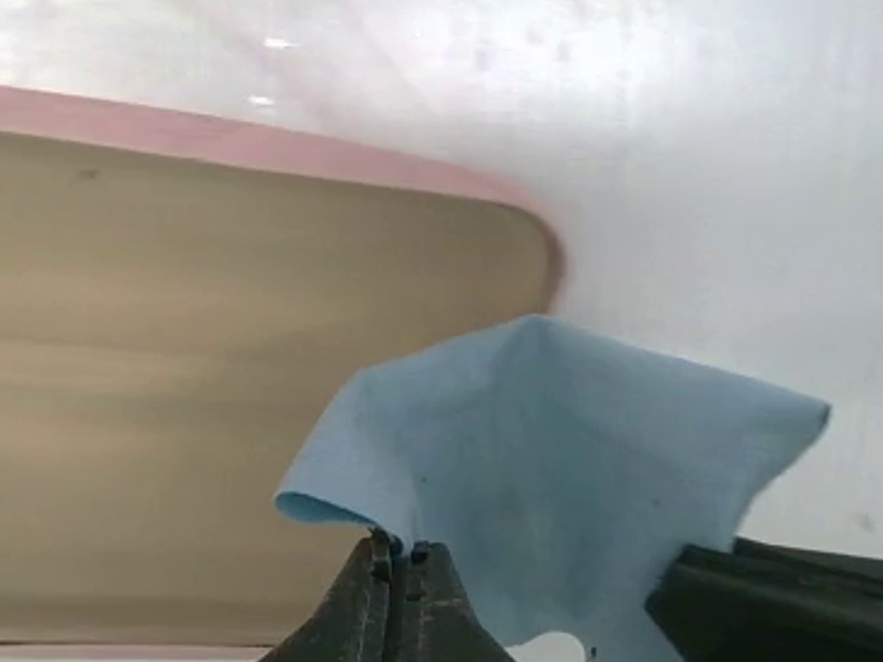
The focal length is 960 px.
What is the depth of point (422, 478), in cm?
16.0
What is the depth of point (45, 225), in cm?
19.9
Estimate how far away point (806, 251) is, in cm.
25.2
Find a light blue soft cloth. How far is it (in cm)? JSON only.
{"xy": [555, 451], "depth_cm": 16.7}
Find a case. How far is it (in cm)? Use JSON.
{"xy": [91, 312], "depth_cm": 20.7}
